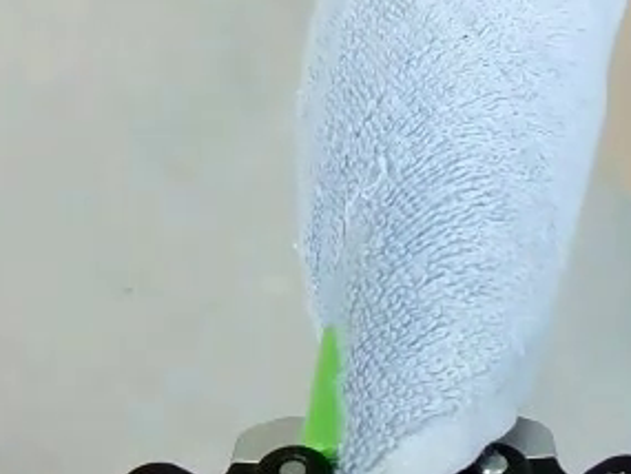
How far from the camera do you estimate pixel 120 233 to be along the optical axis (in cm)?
177.5

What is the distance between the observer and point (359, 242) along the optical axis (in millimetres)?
139

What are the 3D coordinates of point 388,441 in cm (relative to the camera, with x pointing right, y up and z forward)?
(1.1, -3.3, 12.4)

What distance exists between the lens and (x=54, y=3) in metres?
1.558

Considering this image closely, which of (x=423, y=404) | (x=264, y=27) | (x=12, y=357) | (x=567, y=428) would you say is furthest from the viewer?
(x=12, y=357)

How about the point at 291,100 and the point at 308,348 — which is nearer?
the point at 291,100

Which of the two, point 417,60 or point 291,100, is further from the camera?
point 291,100

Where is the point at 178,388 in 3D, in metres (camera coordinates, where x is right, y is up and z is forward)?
(-0.340, -0.376, 1.948)

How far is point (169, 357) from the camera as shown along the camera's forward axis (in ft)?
6.255

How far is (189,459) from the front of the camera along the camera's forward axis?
207.1 cm

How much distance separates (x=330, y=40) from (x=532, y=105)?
44 mm

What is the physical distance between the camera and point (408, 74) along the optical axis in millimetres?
142

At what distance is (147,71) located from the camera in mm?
1568

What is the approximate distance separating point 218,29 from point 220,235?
445mm

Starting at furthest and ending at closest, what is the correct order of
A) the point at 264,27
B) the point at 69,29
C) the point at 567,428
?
the point at 567,428 → the point at 69,29 → the point at 264,27

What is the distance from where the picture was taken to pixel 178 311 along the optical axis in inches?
72.07

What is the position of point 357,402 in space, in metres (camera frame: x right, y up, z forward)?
(0.007, -0.027, 0.130)

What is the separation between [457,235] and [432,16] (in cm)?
4.2

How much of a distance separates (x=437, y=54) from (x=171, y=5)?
1439mm

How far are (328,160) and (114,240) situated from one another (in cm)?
170.5

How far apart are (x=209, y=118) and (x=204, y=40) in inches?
6.22

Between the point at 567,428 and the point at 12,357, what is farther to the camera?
the point at 12,357

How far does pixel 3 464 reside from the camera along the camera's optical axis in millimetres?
2388
